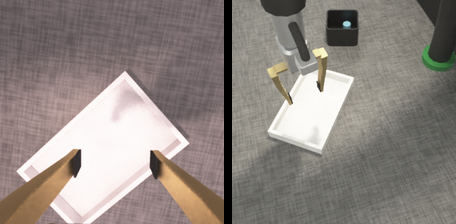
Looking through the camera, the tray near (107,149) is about 11.3 in away.
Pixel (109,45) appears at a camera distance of 10.6 in.
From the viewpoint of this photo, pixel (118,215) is 12.0 in away.
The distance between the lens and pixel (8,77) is 11.2 in.
